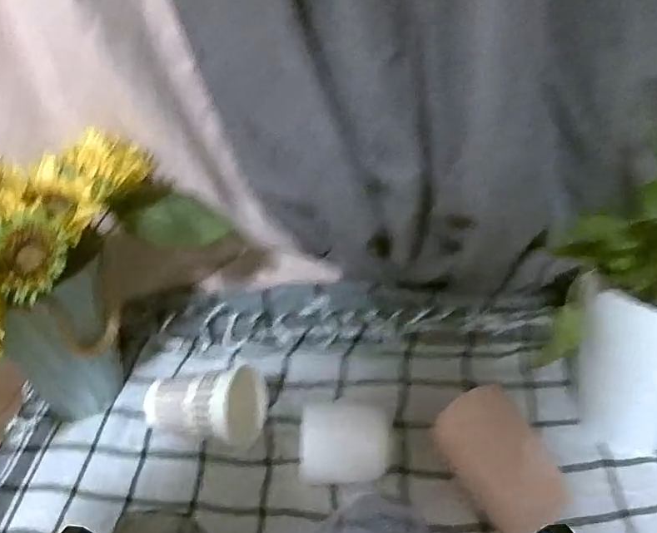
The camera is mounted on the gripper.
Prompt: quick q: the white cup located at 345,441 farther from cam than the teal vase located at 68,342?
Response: no

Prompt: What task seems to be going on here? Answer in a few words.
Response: Picking up or arranging cups

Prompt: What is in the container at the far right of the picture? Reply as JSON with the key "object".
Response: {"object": "green leafy plant"}

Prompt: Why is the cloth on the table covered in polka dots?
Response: The cloth isn't polka-dotted; it is white with a dark grid of lines.

